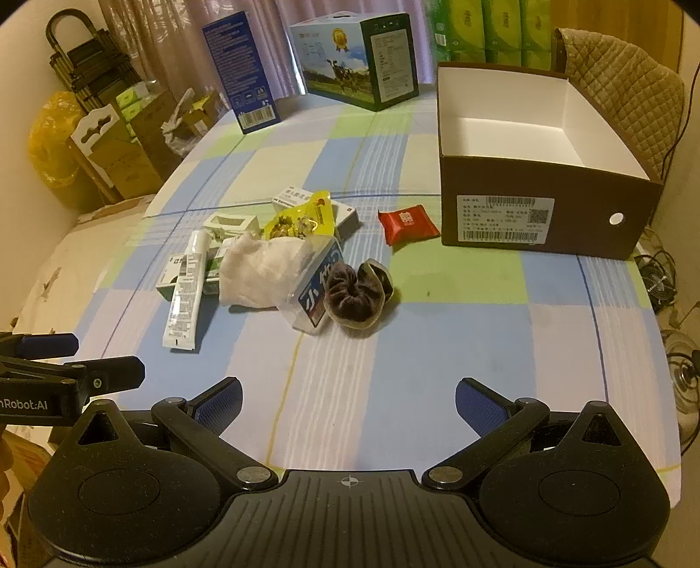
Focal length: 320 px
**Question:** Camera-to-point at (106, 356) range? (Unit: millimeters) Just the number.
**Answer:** 356

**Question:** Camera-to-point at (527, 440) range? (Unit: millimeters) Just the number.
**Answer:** 69

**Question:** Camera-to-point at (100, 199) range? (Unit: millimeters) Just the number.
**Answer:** 1202

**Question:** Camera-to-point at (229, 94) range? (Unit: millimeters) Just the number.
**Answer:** 552

